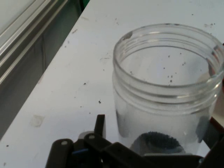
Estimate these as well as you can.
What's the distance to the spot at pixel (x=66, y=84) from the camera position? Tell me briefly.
Somewhere near 36.8 cm.
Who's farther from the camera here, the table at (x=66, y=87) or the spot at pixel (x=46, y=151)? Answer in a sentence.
I'd go with the table at (x=66, y=87).
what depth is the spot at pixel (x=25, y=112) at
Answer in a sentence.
I'd say 33.6 cm.
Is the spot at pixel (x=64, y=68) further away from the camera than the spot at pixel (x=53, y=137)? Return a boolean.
true
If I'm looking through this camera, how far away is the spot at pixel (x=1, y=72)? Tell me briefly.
Estimated at 47.1 cm.
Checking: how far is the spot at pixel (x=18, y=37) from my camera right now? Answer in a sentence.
I'd estimate 51.2 cm.
